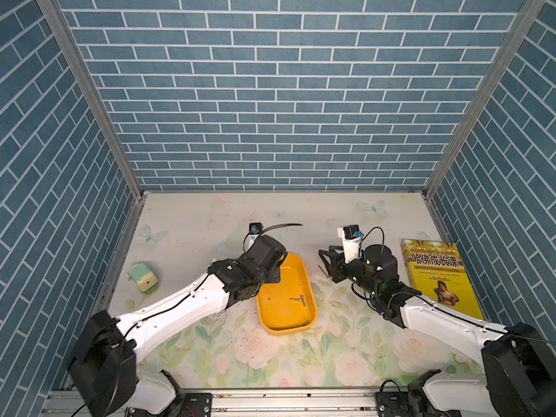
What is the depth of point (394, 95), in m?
0.962
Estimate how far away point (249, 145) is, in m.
1.104
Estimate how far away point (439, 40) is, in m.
0.840
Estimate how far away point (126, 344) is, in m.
0.419
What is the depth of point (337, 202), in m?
1.206
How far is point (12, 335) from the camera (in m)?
0.662
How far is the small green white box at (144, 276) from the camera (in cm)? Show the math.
True size ≈ 10.3 cm
Opposite edges: (130, 266), (157, 287)
Apparent size = √((157 − 130)² + (287 − 266)²) = 34 px
Focal length ≈ 310 px
Depth = focal length × true size ÷ apparent size = 310 × 10.3 ÷ 34 = 93.9 cm
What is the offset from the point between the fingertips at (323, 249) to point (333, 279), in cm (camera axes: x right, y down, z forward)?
1.2, 6.7, -8.6
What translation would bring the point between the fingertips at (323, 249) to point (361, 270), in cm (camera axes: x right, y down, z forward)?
7.1, 3.7, -12.4
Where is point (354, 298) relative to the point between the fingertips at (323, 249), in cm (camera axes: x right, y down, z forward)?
11.0, 16.1, 8.9
